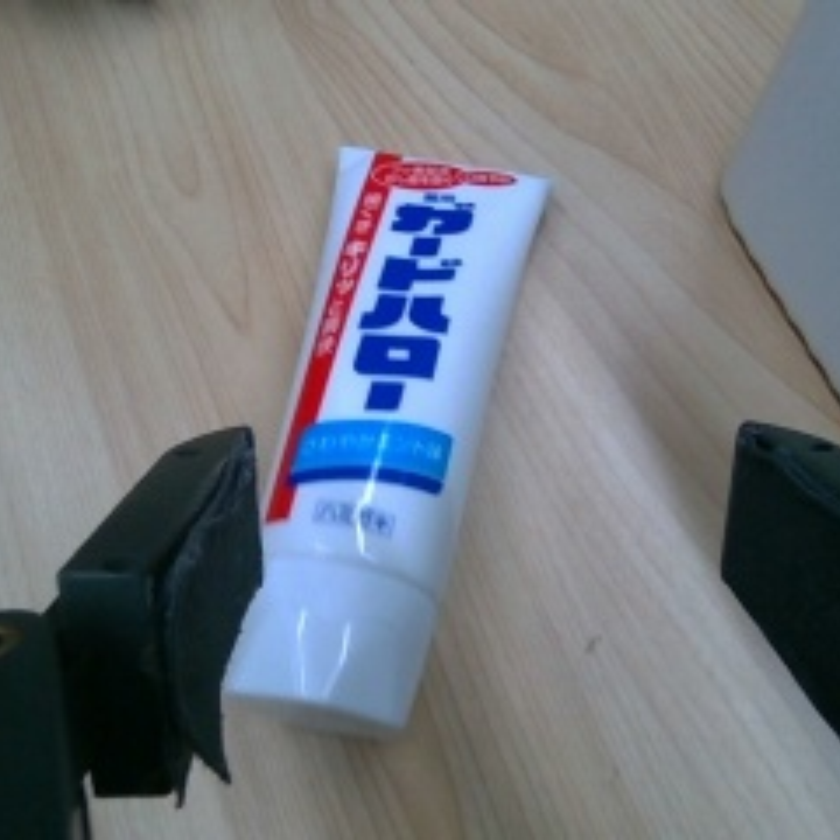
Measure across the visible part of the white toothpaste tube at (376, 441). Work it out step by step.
Physical span ≈ 4.0 cm
Edges: (289, 423), (470, 462)
Span in the image = √((470 - 289)² + (462 - 423)²) = 185 px
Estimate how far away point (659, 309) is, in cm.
21.0
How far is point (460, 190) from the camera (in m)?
0.200
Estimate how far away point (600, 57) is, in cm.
25.0
